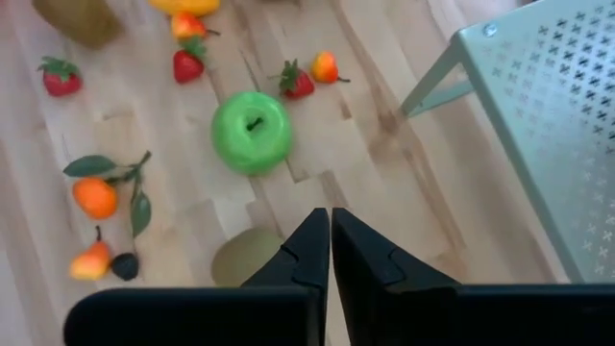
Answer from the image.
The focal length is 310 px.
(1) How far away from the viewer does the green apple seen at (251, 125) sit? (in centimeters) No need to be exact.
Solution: Estimated at 28 cm.
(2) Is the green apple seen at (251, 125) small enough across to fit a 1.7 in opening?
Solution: No.
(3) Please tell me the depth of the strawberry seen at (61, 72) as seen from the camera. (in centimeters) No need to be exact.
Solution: Around 31 cm.
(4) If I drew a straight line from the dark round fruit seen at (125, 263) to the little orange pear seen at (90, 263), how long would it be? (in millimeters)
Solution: About 29 mm apart.
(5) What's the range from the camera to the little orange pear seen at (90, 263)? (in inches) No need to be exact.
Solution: I'd say 11 in.
